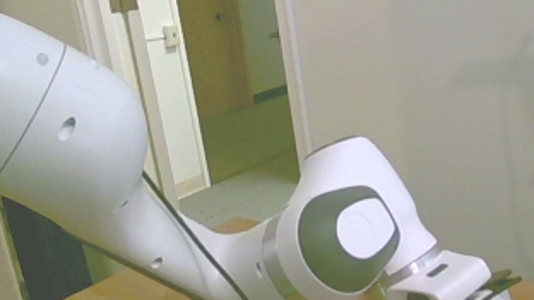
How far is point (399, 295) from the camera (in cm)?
59.5
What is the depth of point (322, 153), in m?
0.615
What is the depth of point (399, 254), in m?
0.602
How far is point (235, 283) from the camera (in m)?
0.584
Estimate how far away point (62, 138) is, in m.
0.417
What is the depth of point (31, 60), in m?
0.417
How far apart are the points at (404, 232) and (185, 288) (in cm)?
20.0
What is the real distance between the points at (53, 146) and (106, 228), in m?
0.100
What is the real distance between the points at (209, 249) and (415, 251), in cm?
18.4
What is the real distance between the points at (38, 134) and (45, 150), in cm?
1.1
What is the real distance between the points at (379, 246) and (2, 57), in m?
0.311
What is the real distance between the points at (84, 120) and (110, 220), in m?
0.092
